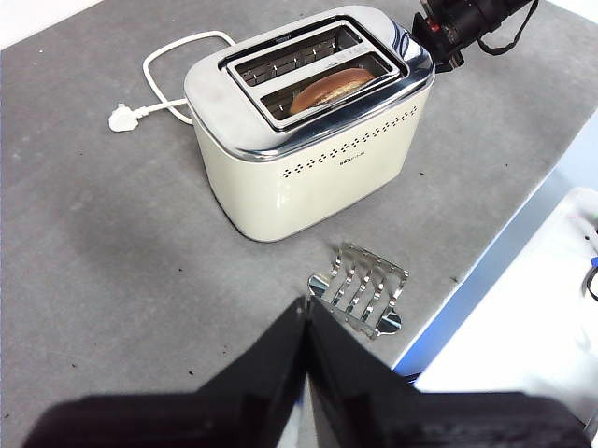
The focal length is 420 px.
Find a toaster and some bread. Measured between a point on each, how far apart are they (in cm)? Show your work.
Toaster: at (283, 170), depth ~ 39.5 cm
Bread: at (341, 83), depth ~ 42.3 cm
Gap in the image plane ~ 10.6 cm
Depth gap = 42.3 - 39.5 = 2.8 cm
Straight-line distance = sqrt(gap in the image plane**2 + depth gap**2) = sqrt(10.6**2 + 2.8**2) = 11.0 cm
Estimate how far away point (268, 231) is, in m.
0.49
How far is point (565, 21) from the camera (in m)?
0.78
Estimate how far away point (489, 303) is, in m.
0.50
